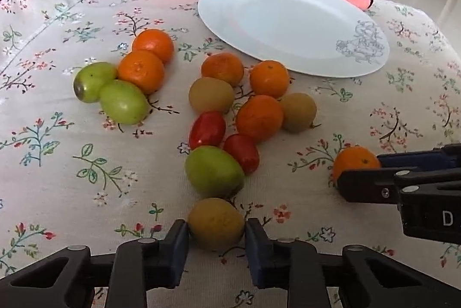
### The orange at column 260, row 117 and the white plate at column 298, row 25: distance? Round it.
Best guess: 7 inches.

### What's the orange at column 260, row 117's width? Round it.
Just about 1 inch.

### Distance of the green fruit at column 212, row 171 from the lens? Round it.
It's about 7 inches away.

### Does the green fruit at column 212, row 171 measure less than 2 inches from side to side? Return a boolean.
True

